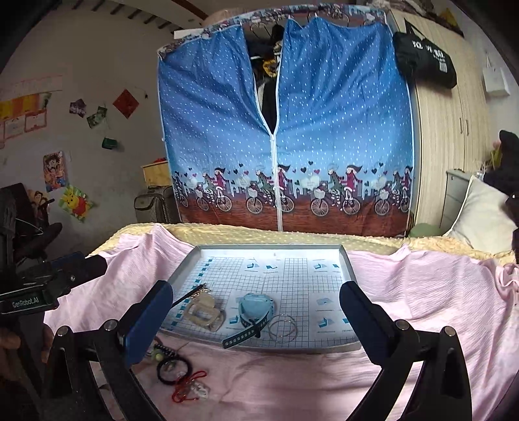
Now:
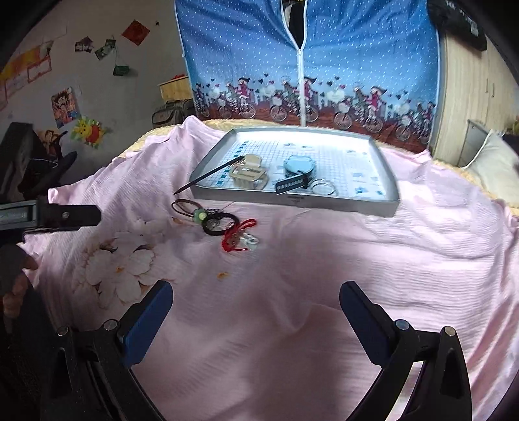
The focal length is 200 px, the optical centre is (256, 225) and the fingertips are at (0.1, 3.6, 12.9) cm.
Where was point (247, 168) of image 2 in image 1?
[202, 310]
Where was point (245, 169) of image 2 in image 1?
[200, 311]
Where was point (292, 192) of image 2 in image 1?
[243, 345]
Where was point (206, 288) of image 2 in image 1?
out of view
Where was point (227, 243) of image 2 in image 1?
[178, 394]
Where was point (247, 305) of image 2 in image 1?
out of view
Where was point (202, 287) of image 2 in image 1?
out of view
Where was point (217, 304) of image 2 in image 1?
out of view
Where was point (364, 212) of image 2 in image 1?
[324, 353]
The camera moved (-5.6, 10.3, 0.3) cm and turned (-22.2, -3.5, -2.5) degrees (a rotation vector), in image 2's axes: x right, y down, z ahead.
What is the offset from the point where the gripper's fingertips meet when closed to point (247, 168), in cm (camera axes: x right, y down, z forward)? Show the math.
In image 1: (202, 310)
Lens distortion: too large to triangulate
Depth ≈ 32.6 cm
Right of the camera ≈ -1.4 cm
Down from the camera ≈ -9.6 cm
Offset = (right, down, depth) − fingertips = (-1.4, -9.6, 32.6) − (0.1, 3.6, 12.9) = (-1.5, -13.2, 19.7) cm
Is that point where the fingertips would close? no
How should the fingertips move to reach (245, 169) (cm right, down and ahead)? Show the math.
In image 1: (200, 311)
Lens distortion: too large to triangulate
Depth ≈ 32.7 cm
Right of the camera ≈ -1.8 cm
Down from the camera ≈ -9.5 cm
Offset = (right, down, depth) − fingertips = (-1.8, -9.5, 32.7) − (0.1, 3.6, 12.9) = (-1.9, -13.1, 19.8) cm
Is that point where the fingertips would close? no
